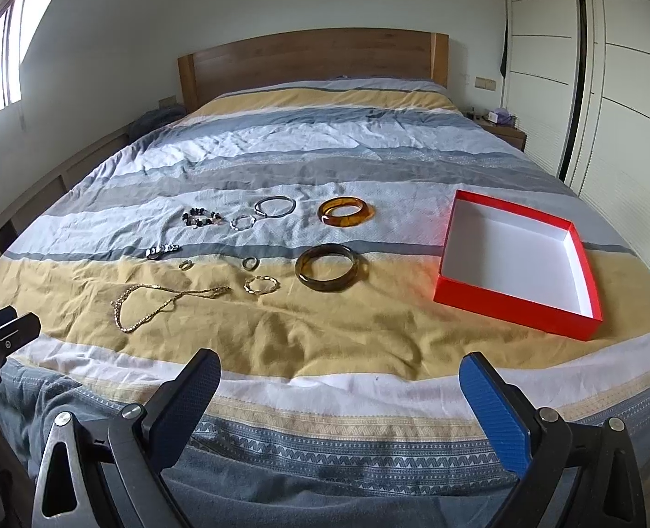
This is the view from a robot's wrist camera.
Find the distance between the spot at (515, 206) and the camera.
Approximately 13.9 inches
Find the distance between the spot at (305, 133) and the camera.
Approximately 33.7 inches
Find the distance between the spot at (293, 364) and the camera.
Approximately 9.7 inches
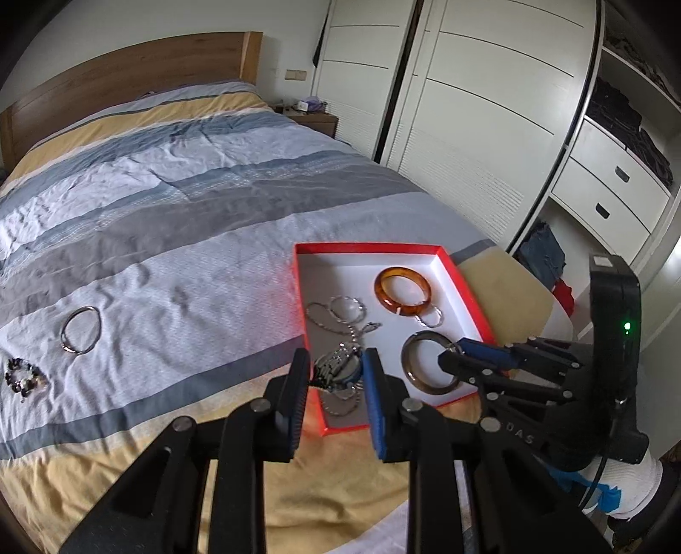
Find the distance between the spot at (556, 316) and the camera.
Approximately 14.2 inches
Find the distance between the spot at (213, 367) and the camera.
Approximately 8.4 inches
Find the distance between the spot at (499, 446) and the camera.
Approximately 2.0 inches
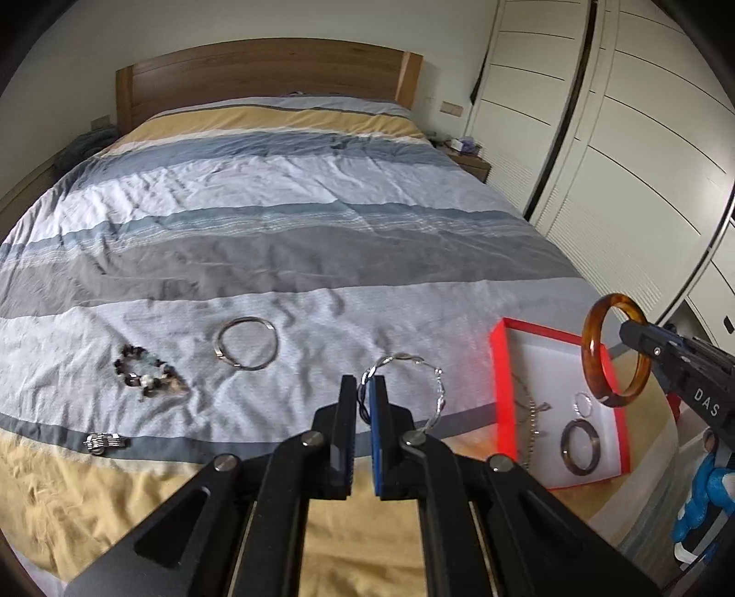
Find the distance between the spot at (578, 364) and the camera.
Approximately 12.8 inches
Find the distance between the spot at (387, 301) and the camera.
Approximately 13.8 inches
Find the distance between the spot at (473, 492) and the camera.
Approximately 2.3 inches
